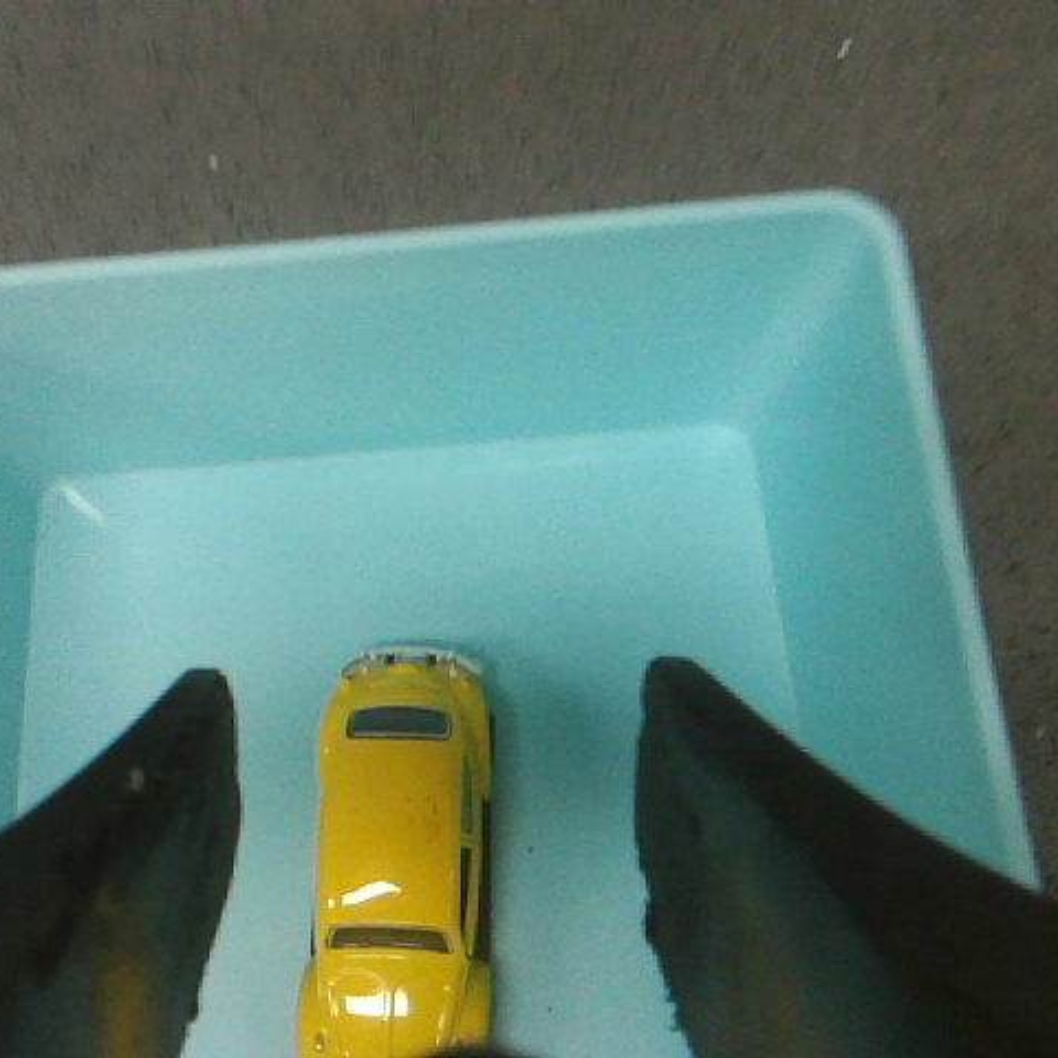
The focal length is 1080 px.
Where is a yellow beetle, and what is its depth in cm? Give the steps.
Location: (397, 871)
Edge pixels: (318, 853), (488, 853)
Size in pixels = 488 − 318 = 170 px
True size ≈ 4.0 cm
Distance = focal length × true size ÷ size in pixels = 1080 × 4.0 ÷ 170 = 25.4 cm
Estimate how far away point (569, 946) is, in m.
0.28
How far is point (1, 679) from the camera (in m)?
0.29
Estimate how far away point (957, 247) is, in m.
0.34
